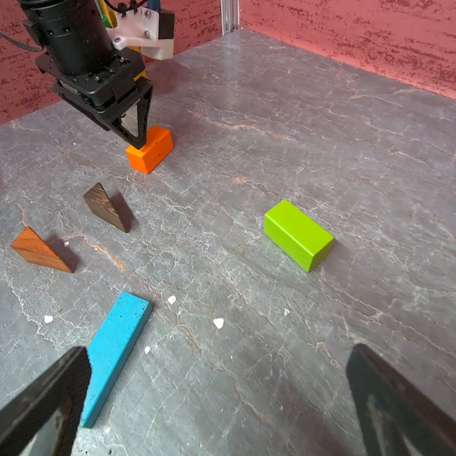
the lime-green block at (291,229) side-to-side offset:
right 2.8 inches
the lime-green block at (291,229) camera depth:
9.9 inches
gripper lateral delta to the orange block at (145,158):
left 3.6 inches
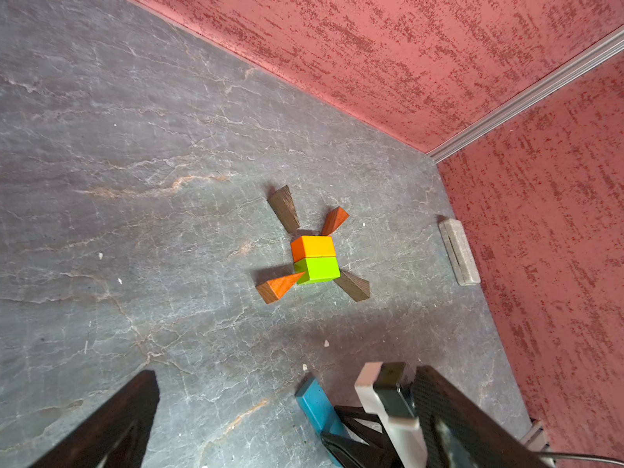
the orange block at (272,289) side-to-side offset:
left 0.7 inches
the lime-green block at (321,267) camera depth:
14.7 inches
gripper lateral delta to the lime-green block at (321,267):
right 2.0 inches
